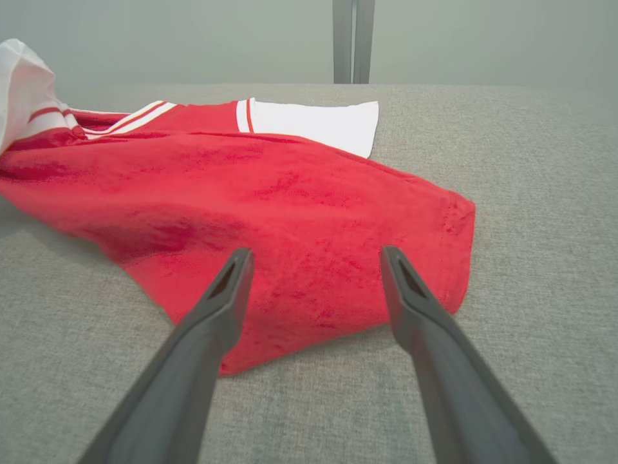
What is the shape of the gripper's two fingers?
Long and tapered

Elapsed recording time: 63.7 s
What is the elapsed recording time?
63.7 seconds

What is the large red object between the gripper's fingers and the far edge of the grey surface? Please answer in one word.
Garment

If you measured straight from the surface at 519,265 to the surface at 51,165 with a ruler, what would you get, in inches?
12.0 inches

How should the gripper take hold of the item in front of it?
Pinch a fold of the fabric gently and lift it slowly so that it does not slip or snag.

